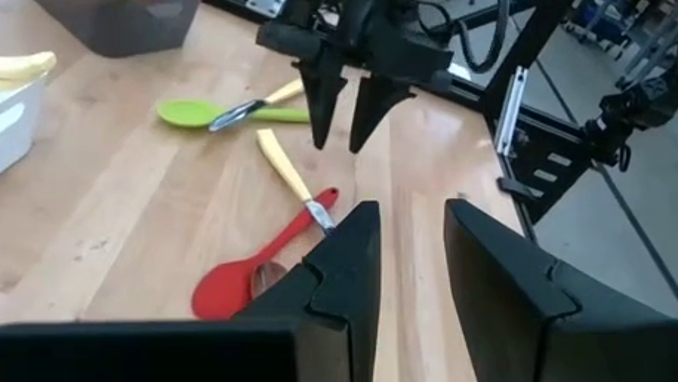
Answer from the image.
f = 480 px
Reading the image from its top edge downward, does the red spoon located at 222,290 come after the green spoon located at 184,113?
yes
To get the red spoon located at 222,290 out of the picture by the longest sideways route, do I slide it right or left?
right
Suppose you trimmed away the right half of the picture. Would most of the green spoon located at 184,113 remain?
yes
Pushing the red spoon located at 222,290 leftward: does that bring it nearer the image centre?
no
